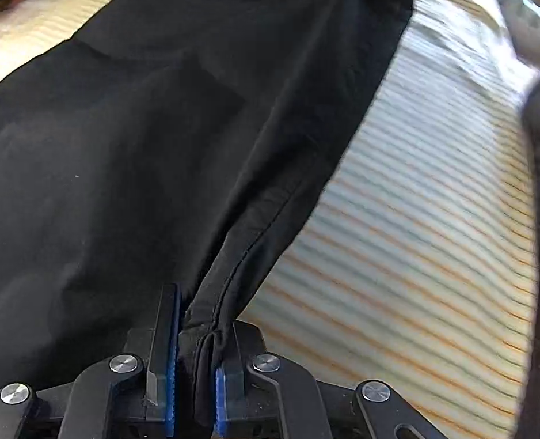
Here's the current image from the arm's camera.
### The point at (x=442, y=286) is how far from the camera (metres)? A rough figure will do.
Looks like 0.19 m.

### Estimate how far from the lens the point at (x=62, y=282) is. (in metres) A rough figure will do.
It's 0.14 m away.

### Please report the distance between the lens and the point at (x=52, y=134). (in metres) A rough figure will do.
I'd estimate 0.17 m.

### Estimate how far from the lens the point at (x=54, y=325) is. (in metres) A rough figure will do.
Roughly 0.13 m from the viewpoint.

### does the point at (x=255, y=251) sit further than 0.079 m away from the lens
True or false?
true

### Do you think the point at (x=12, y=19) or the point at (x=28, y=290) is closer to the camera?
That's the point at (x=28, y=290).

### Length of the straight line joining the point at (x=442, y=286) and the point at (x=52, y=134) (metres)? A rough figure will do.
I get 0.24 m.

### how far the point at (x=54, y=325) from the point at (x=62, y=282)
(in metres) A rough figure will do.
Best guess: 0.02 m.

